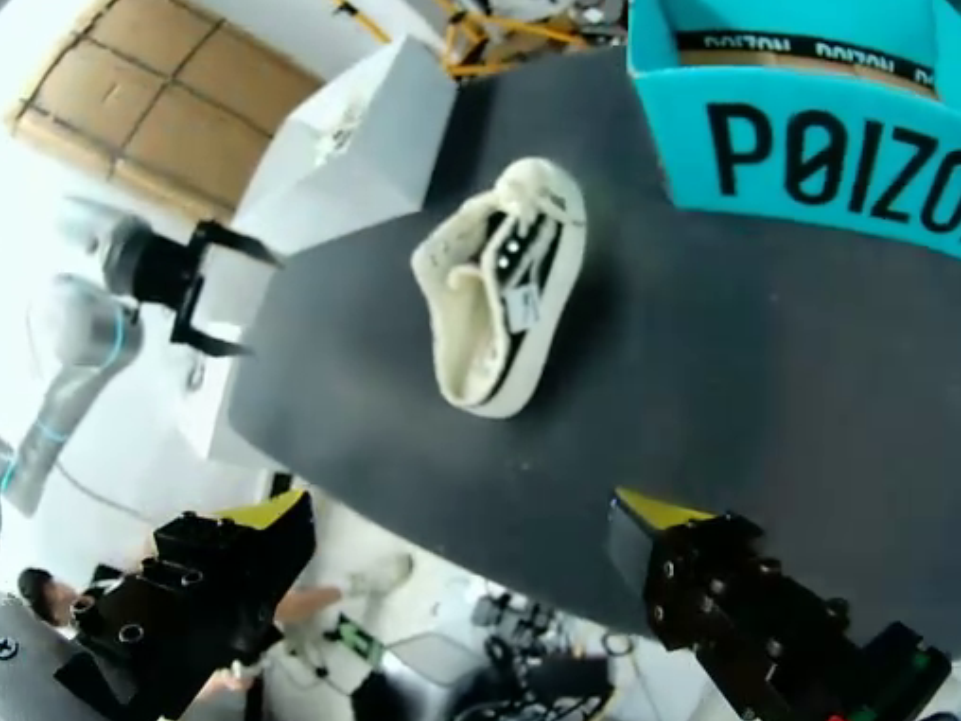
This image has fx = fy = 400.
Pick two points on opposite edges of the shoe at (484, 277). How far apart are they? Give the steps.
True size: about 13.9 cm
Endpoints: (414, 251), (563, 306)
Apparent size = sqrt((563 - 414)^2 + (306 - 251)^2) = 159 px
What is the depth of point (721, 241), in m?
0.279
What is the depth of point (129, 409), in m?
1.133
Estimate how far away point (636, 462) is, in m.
0.278
